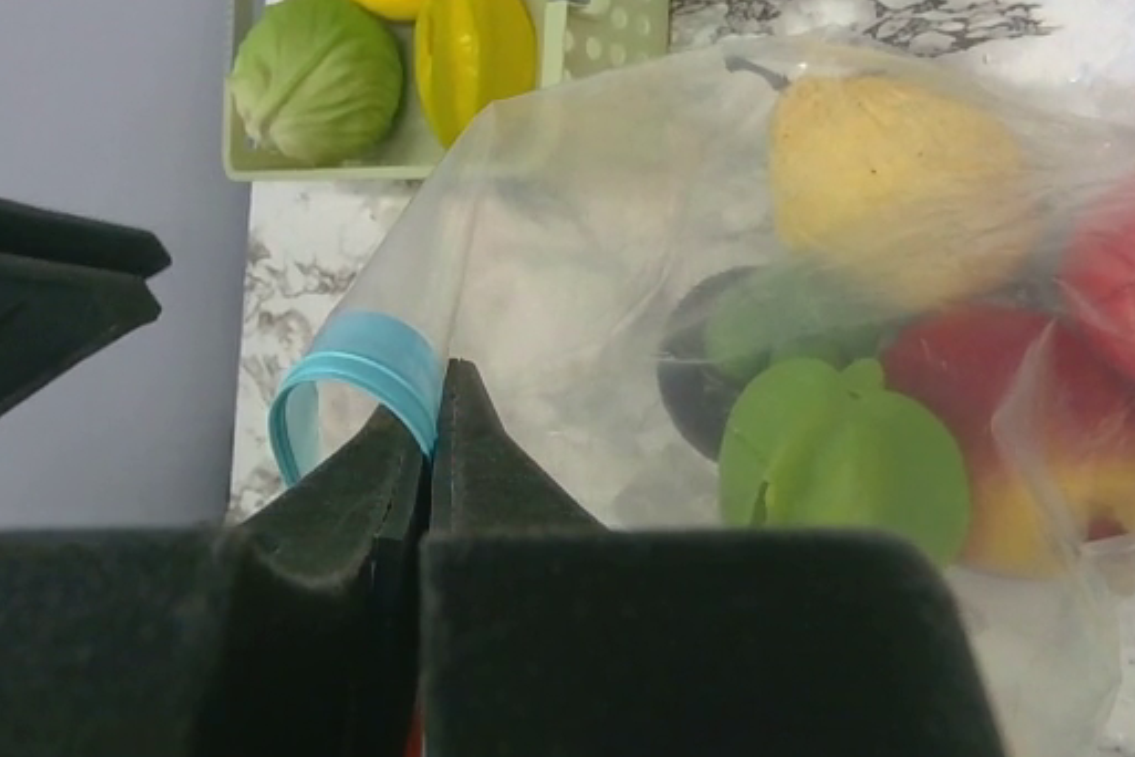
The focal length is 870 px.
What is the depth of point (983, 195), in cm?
27.1
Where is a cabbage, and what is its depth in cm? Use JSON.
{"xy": [319, 80], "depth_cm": 48.6}
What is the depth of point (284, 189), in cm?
65.5
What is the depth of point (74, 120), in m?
0.65
